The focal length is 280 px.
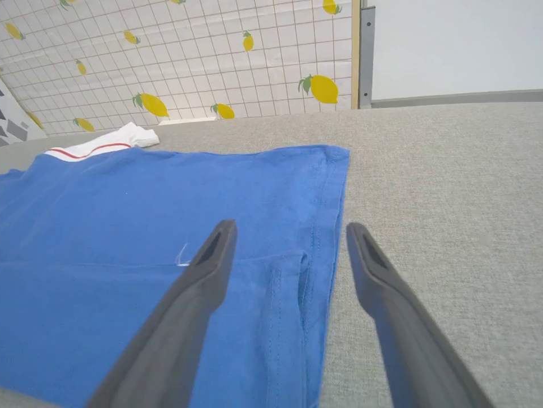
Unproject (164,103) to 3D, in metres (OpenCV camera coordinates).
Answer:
(-0.344, -0.322, 0.902)

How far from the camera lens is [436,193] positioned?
22.1 centimetres

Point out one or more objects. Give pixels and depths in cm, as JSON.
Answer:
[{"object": "lemon-patterned tiled panel", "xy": [174, 56], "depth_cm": 79.1}]

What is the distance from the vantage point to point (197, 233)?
0.739 ft

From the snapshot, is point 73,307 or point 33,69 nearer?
point 73,307

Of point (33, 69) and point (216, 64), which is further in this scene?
point (33, 69)

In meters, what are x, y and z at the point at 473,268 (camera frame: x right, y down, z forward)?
(0.129, 0.041, 0.171)

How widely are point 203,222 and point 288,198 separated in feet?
0.241

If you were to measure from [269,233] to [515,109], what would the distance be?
32.1 cm

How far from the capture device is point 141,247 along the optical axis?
0.737 ft

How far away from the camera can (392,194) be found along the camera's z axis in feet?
0.744

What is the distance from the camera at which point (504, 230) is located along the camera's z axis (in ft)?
0.614

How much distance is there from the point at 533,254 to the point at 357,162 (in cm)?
14.8

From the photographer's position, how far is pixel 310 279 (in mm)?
180

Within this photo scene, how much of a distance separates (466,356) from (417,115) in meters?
0.265

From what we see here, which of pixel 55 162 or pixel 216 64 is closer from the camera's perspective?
pixel 55 162

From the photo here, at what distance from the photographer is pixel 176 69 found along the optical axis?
815mm

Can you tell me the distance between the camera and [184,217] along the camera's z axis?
240 millimetres
